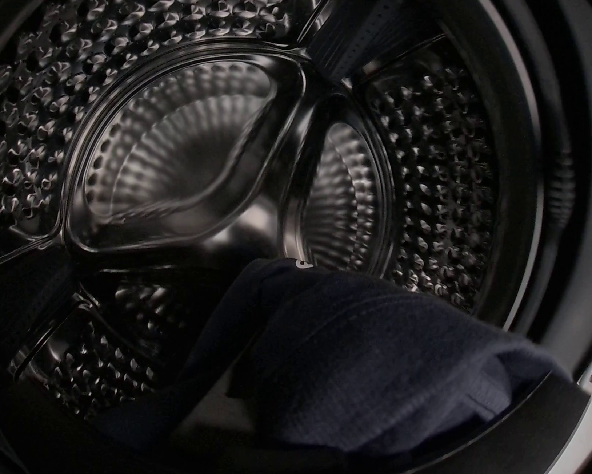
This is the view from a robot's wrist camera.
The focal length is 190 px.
whats closer to the camera pixel (x=289, y=228) or pixel (x=217, y=206)
pixel (x=217, y=206)
closer to camera: pixel (x=212, y=224) or pixel (x=294, y=169)?
pixel (x=212, y=224)
How far from the camera would you say pixel (x=273, y=134) is? Report lengths in cm.
19.5cm
